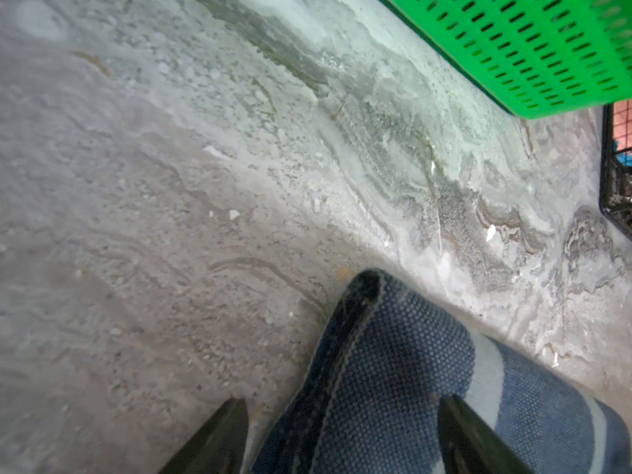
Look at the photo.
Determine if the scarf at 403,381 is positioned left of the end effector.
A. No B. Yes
A. No
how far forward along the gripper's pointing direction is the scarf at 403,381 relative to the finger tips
8 millimeters
